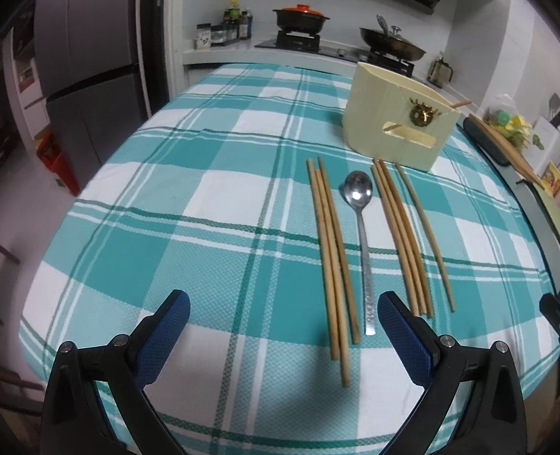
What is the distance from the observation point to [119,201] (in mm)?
211

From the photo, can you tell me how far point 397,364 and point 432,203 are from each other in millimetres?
226

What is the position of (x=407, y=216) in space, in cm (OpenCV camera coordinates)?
(15.2, -1.3, 23.8)

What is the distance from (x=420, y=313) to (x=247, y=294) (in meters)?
0.154

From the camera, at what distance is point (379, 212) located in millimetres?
238

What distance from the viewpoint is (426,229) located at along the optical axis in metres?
0.228

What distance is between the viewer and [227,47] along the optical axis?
630 mm

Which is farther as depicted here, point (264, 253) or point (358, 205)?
point (358, 205)

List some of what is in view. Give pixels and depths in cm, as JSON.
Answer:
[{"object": "spoon", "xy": [361, 238], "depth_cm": 21.1}, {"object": "cream holder", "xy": [394, 129], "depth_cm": 26.9}, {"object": "checked bench", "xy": [175, 213], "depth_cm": 20.9}]

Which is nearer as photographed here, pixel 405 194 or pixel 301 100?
pixel 405 194

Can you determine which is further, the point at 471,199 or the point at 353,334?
the point at 471,199

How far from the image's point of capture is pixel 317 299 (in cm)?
17.1

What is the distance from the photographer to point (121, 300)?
0.147 metres

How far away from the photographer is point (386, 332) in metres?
0.094

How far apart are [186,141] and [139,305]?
23.6cm

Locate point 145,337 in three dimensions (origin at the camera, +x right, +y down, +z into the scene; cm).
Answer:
(-5.1, 4.1, 6.6)

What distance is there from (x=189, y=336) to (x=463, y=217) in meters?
0.373

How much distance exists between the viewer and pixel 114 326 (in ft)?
0.432
